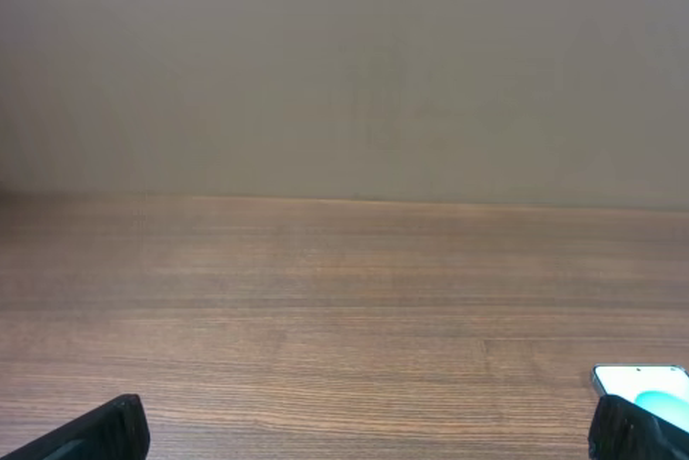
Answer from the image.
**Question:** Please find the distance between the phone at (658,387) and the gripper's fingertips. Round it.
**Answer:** 32 centimetres.

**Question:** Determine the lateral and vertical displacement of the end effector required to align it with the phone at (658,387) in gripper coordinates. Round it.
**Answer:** 21 centimetres to the right and 16 centimetres down.

